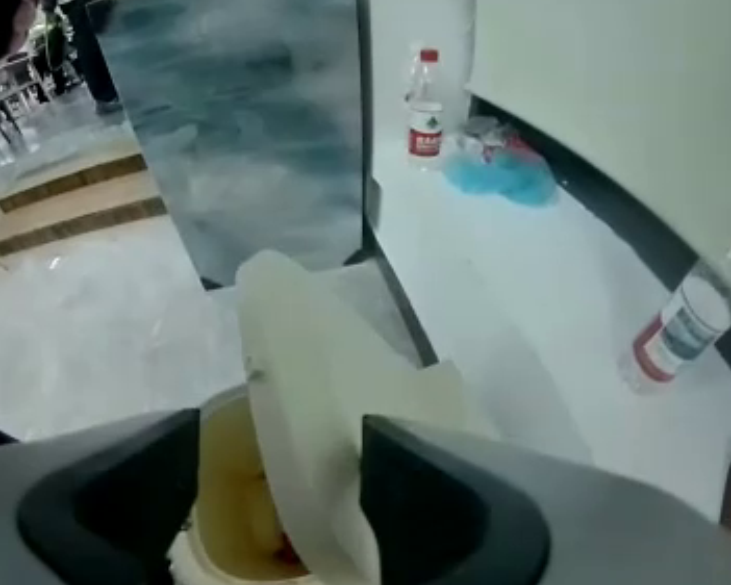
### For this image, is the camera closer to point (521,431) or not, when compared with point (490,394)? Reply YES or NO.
YES.

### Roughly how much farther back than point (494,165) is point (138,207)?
45.9 cm behind.

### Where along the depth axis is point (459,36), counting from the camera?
The camera is 55.3 cm from point (459,36).

